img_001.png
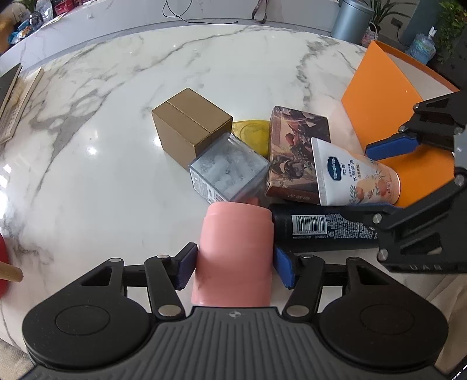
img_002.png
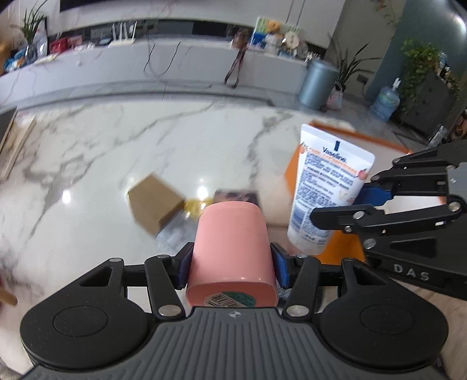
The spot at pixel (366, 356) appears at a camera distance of 3.6cm.
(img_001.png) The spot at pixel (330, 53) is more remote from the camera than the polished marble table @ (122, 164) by 13.5cm.
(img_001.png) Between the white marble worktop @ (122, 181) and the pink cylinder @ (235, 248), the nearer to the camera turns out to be the pink cylinder.
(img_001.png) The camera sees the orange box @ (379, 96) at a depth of 19.1cm.
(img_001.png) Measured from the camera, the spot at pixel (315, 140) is 17.2cm away.
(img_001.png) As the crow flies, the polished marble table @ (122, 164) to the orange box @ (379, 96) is 29.7cm.
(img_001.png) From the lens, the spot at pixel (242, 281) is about 11.3cm away.
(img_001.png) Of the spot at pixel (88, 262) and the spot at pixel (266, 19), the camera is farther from the spot at pixel (266, 19).
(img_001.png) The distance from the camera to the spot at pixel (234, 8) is 109.7cm.
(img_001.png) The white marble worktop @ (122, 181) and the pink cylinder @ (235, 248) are 14.6cm apart.
